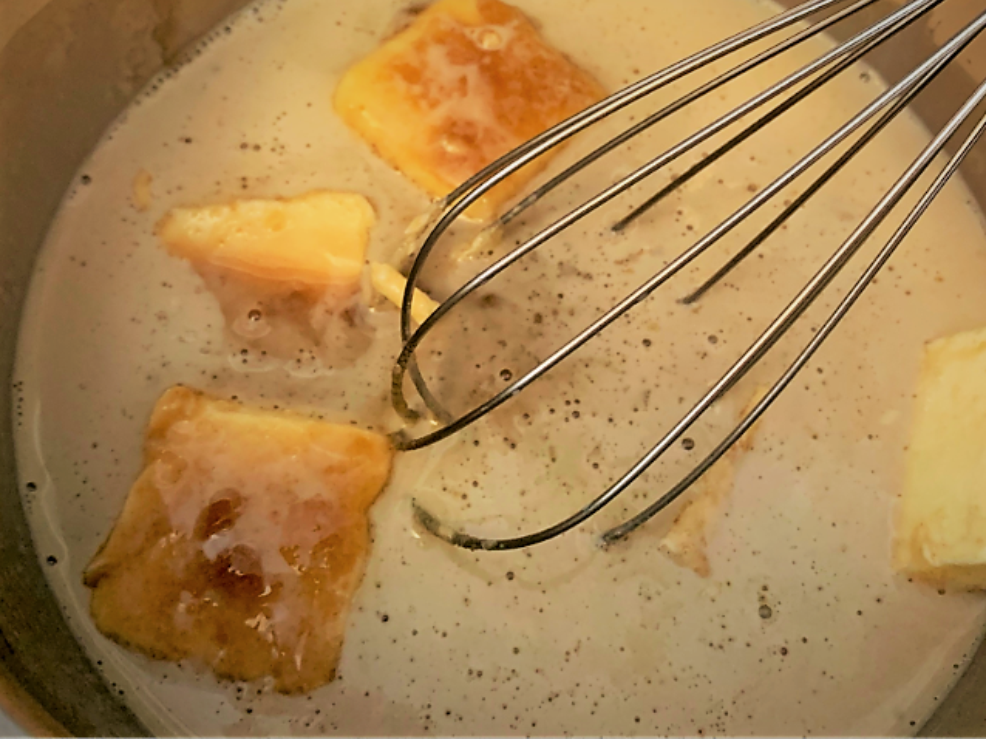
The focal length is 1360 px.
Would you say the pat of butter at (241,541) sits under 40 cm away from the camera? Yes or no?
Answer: yes
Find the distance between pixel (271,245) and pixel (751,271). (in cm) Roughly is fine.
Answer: about 8 cm
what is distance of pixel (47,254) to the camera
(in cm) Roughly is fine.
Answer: about 23 cm
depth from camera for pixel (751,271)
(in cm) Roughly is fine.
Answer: about 23 cm
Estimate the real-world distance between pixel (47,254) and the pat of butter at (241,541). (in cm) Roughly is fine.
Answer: about 7 cm
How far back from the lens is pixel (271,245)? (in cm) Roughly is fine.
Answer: about 22 cm
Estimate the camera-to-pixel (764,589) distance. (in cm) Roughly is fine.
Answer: about 21 cm
